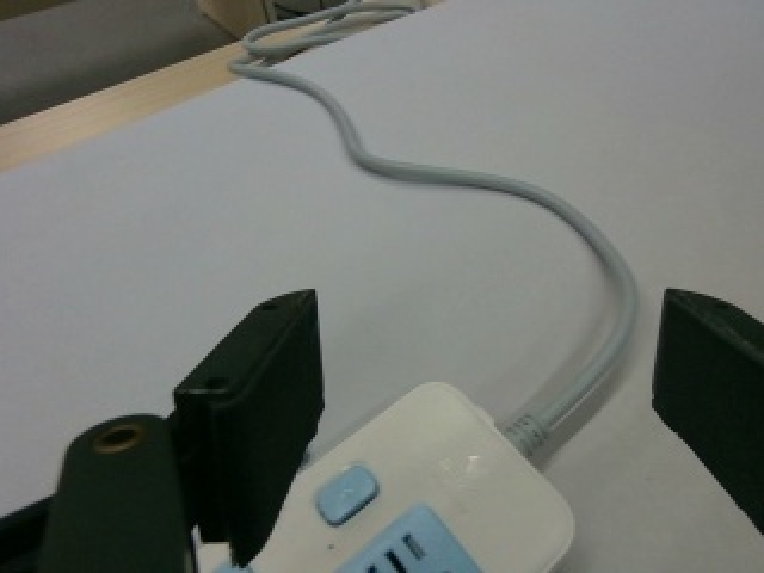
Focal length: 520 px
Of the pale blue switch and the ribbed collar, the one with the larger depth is the ribbed collar.
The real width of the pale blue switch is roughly 12 millimeters.
